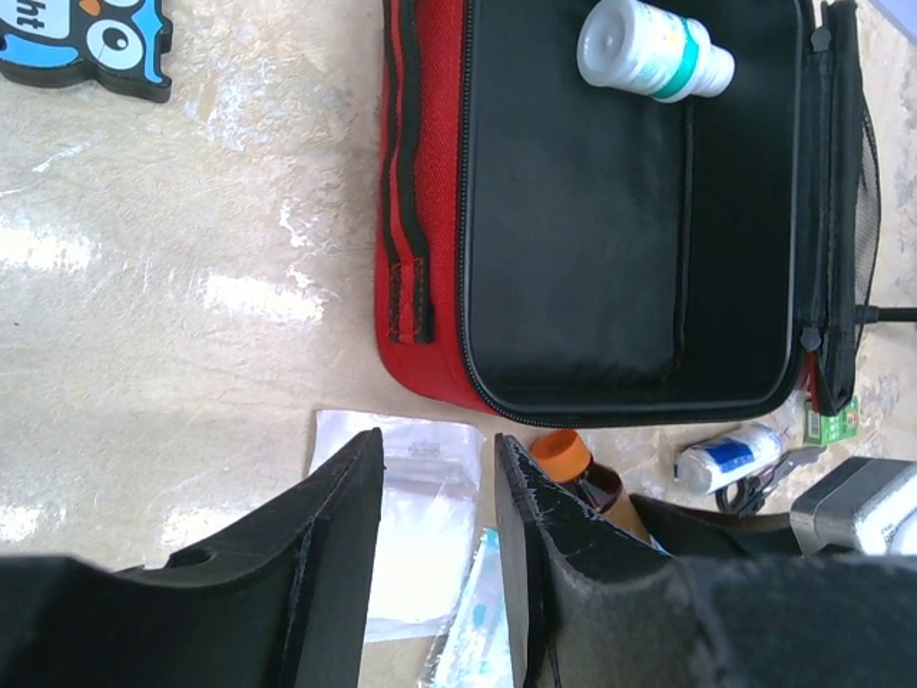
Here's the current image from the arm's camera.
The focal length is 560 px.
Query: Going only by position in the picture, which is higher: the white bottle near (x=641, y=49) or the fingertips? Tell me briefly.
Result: In the picture, the white bottle near (x=641, y=49) appears higher than the fingertips.
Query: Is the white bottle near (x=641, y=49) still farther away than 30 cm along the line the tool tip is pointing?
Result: no
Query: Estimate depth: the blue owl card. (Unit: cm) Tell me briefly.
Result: Maybe 19.6 cm.
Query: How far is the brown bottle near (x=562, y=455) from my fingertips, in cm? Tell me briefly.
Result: About 16.3 cm from the brown bottle near (x=562, y=455).
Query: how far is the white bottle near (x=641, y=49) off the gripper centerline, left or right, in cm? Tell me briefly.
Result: Probably 10.2 cm to the right.
